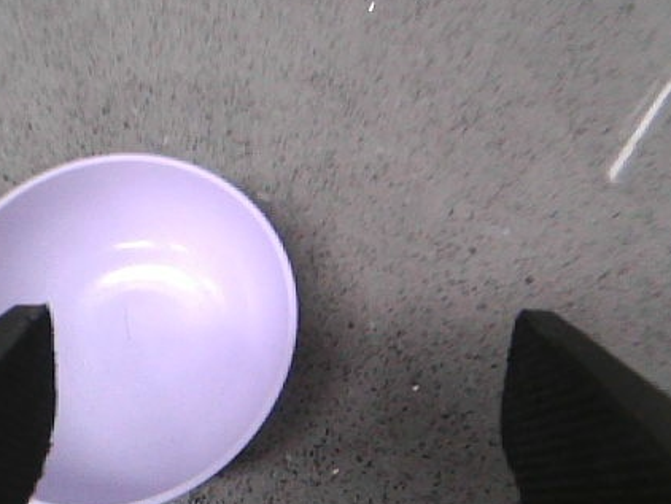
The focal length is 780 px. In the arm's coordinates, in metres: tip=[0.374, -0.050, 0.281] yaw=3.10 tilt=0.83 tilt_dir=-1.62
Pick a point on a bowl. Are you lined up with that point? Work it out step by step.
Bowl: at (158, 269)
Spot straight below the gripper: (269, 483)
Offset right in the image ≈ -0.051 m
Offset up in the image ≈ 0.086 m
Image right, in the arm's axes = (cos(yaw), sin(yaw)) = (cos(3.10), sin(3.10)) = (-0.999, 0.042)
Image up, in the arm's axes = (-sin(yaw), cos(yaw)) = (-0.042, -0.999)
Move = offset right × image right + offset up × image up = -0.051 × (-0.999, 0.042) + 0.086 × (-0.042, -0.999) = (0.047, -0.088) m
Target = tip + move = (0.374, -0.050) + (0.047, -0.088) = (0.421, -0.138) m
Distance to move = √(0.047² + (-0.088)²) = 0.100 m
Lined up (within 0.02 m)? 0.100 ≥ 0.02, so no
